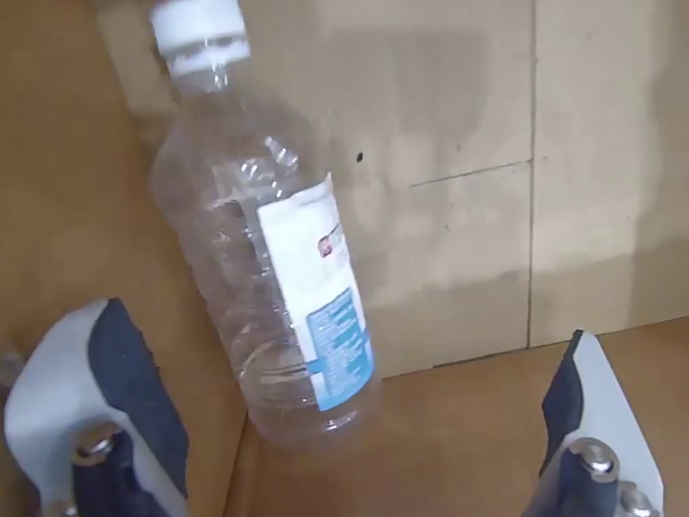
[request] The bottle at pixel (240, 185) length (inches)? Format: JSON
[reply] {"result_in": 6.8}
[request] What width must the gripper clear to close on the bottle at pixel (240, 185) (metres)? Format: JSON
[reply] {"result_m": 0.060}
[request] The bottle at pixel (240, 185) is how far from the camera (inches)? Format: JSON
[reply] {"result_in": 5.7}
